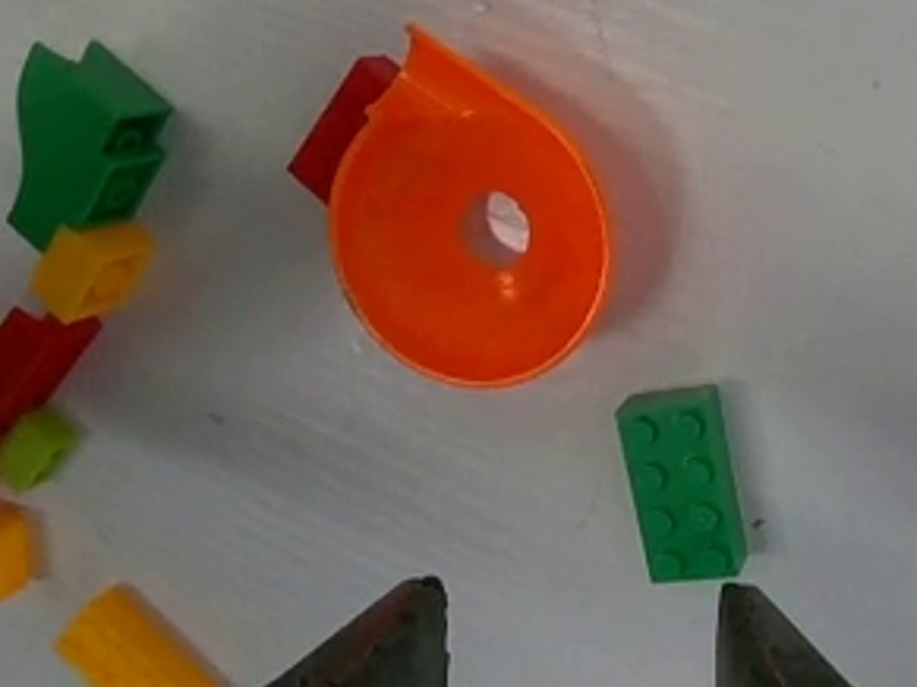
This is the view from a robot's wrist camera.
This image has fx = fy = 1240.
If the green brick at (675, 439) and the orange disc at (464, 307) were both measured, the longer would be the orange disc.
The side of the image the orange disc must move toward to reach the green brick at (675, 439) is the right.
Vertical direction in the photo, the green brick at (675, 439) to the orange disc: up.
